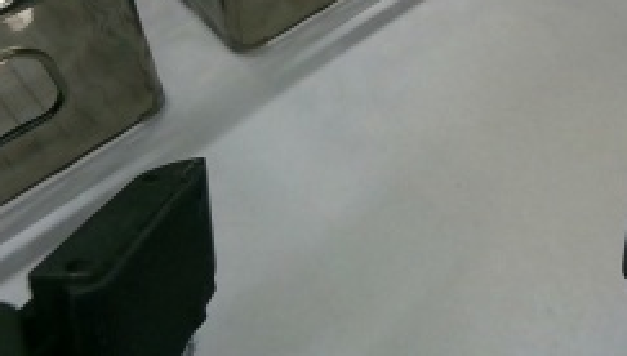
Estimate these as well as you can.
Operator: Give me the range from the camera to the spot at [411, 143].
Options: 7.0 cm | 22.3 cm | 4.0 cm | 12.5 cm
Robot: 22.3 cm
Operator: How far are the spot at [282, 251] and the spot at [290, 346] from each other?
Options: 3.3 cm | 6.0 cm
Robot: 3.3 cm
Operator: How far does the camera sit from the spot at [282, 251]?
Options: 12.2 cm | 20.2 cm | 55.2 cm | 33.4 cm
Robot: 20.2 cm
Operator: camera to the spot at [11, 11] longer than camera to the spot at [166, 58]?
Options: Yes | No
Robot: No
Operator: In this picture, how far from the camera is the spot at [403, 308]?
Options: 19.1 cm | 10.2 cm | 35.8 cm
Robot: 19.1 cm
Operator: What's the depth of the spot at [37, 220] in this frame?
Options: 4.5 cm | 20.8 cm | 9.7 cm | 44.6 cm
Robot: 20.8 cm
